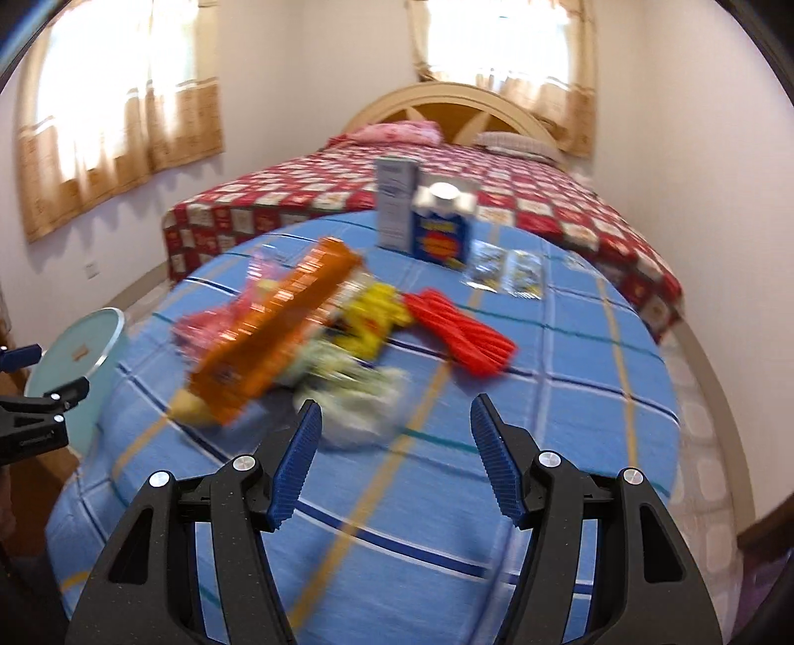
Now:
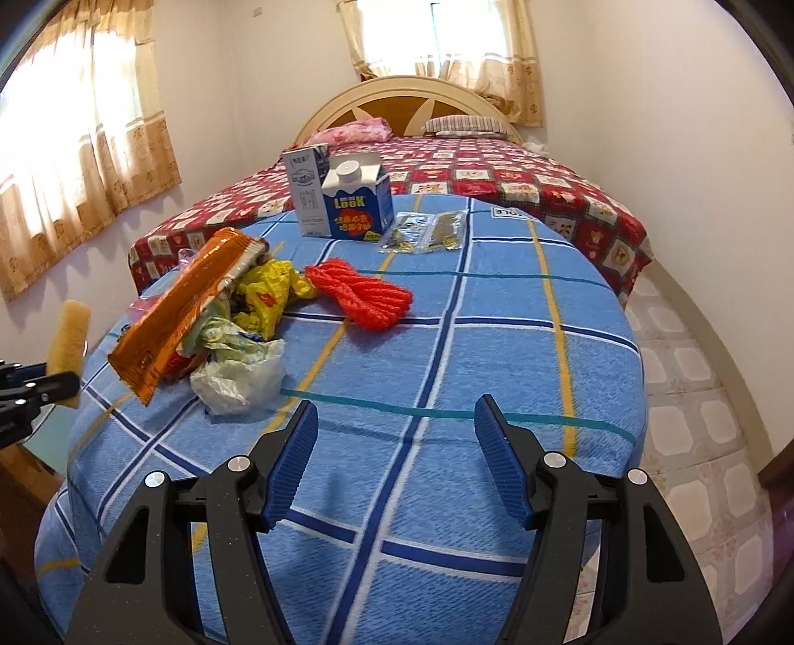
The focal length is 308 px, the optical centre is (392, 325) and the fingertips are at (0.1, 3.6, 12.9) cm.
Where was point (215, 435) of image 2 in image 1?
[323, 469]
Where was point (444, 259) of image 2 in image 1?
[529, 307]
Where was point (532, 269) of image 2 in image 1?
[605, 332]
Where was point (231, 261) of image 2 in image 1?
[338, 280]
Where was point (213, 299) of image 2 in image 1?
[321, 322]
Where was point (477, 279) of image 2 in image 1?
[561, 335]
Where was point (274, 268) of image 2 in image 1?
[376, 291]
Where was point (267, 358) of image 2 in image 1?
[390, 395]
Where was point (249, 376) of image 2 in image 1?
[375, 411]
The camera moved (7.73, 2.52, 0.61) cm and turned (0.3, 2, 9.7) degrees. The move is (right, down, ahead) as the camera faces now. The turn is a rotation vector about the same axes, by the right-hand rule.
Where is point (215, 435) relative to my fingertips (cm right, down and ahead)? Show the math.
Same point in image 1: (323, 469)
Lens distortion: too large to triangulate
Depth by eye: about 16.0 cm
Right of the camera: about -11.0 cm
Down from the camera: about 6.9 cm
Offset = (right, down, depth) - fingertips = (-11.0, 6.9, 16.0) - (0.1, 3.6, 12.9) = (-11.1, 3.3, 3.1) cm
Between the fingers? no
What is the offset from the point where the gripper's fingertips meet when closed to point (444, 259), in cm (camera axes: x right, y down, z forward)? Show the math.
Same point in image 1: (529, 307)
Lens distortion: too large to triangulate
Depth by eye: about 30.4 cm
Right of the camera: about 5.3 cm
Down from the camera: about -6.7 cm
Offset = (right, down, depth) - fingertips = (5.3, -6.7, 30.4) - (0.1, 3.6, 12.9) = (5.2, -10.3, 17.5) cm
Between the fingers? no
